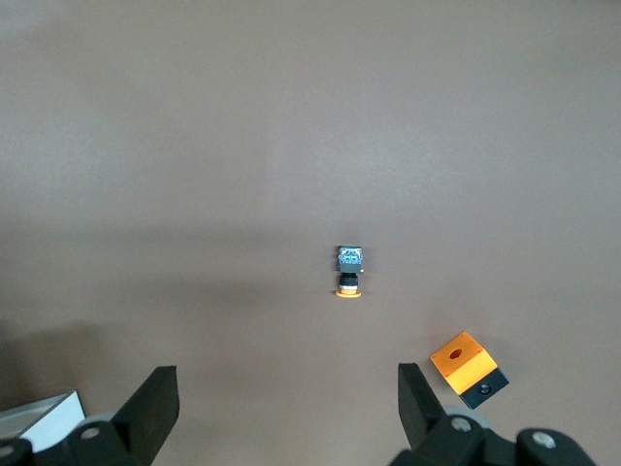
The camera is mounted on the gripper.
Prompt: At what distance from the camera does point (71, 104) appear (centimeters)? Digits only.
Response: 56.9

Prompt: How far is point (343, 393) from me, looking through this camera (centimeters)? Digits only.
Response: 61.7

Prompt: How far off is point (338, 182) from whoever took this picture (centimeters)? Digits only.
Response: 57.8

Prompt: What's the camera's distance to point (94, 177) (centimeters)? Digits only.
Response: 58.1

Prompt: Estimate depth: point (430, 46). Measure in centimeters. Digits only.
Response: 55.3

